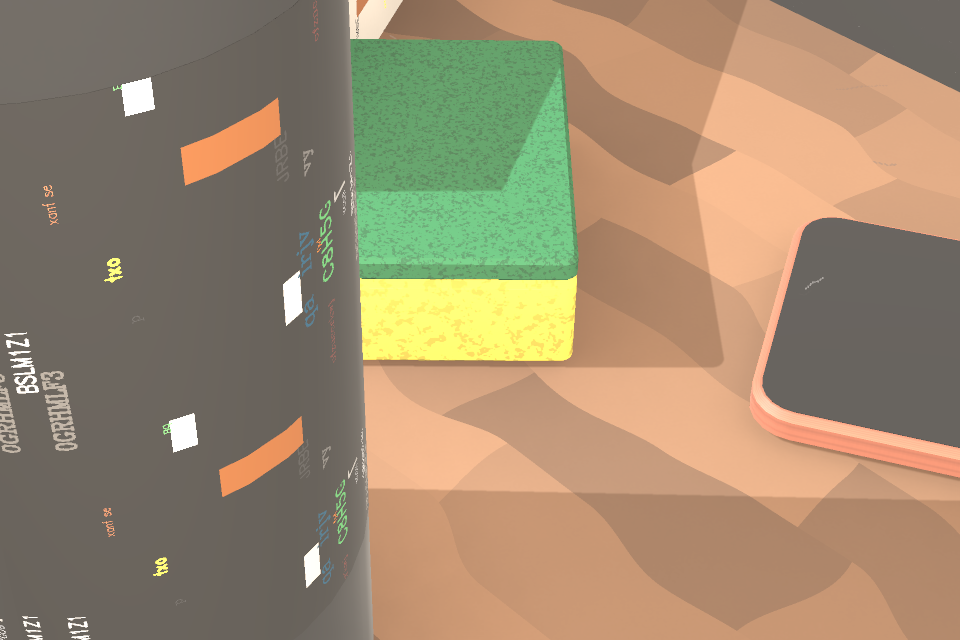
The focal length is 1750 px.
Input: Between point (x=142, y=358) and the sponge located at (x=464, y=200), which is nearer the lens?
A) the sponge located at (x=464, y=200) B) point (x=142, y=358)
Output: B
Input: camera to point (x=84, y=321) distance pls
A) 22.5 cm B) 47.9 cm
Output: A
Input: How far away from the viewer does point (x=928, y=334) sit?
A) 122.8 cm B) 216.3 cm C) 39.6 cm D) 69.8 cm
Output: C
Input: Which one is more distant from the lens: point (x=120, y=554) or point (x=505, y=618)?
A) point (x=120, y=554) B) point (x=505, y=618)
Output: B
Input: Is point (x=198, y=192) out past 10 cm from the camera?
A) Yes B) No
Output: A
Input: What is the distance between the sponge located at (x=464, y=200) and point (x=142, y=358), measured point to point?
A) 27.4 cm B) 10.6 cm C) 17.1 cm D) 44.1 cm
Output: C
